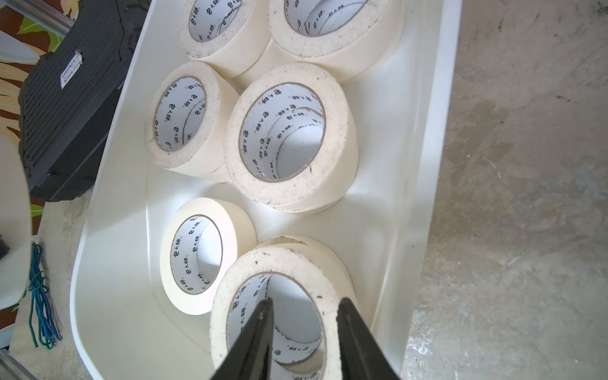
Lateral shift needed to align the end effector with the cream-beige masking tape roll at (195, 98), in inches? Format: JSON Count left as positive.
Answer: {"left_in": 5}
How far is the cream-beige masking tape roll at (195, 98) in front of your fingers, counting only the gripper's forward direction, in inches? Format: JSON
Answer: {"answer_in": 9}
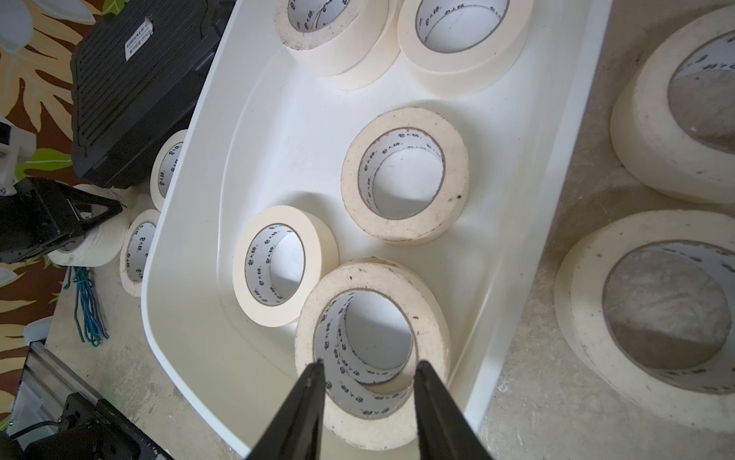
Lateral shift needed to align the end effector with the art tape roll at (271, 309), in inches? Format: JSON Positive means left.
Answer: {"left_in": 4}
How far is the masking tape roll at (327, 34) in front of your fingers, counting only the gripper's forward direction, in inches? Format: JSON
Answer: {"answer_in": 9}
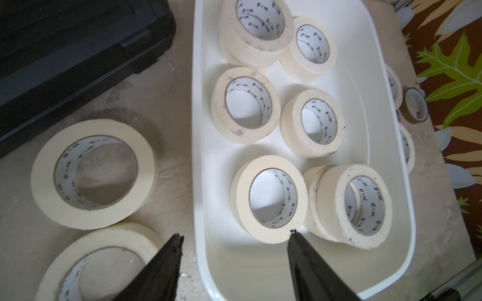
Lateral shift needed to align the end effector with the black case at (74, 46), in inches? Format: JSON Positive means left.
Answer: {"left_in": 7}
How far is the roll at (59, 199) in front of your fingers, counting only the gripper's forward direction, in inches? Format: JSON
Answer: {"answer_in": 3}
